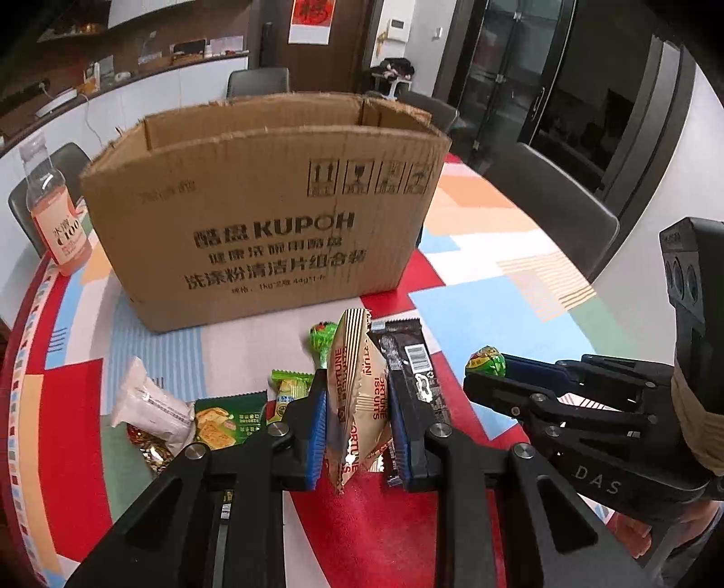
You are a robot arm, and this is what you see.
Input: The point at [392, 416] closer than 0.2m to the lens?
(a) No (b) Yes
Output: b
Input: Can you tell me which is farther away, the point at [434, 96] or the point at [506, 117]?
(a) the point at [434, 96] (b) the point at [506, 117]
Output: a
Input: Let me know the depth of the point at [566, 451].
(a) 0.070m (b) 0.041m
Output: a
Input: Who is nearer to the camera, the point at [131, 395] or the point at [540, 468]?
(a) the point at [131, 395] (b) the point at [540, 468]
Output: b
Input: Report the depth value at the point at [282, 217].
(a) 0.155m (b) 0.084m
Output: a
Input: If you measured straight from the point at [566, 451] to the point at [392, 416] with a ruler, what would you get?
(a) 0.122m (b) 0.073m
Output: b
